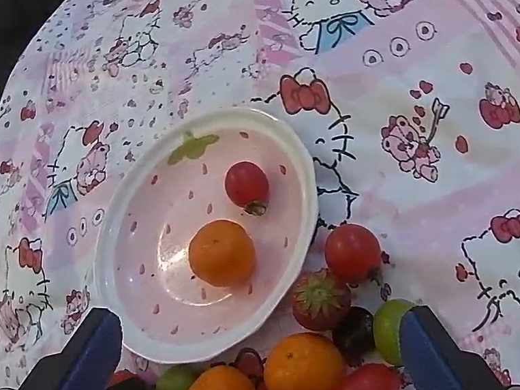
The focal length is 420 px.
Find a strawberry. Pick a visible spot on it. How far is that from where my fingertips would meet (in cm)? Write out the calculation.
Where the fingertips would meet: pixel (263, 316), depth ≈ 12.9 cm
Strawberry: pixel (319, 296), depth ≈ 20.8 cm
Forward = object depth − fingertip depth = 20.8 − 12.9 = 7.9 cm
Right of the fingertips ≈ 2.9 cm
Down from the fingertips ≈ 1.2 cm
Distance = √(forward² + right² + down²) = √(7.9² + 2.9² + 1.2²) = 8.5 cm
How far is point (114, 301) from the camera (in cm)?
31.2
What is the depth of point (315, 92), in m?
0.297
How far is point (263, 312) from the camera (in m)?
0.239
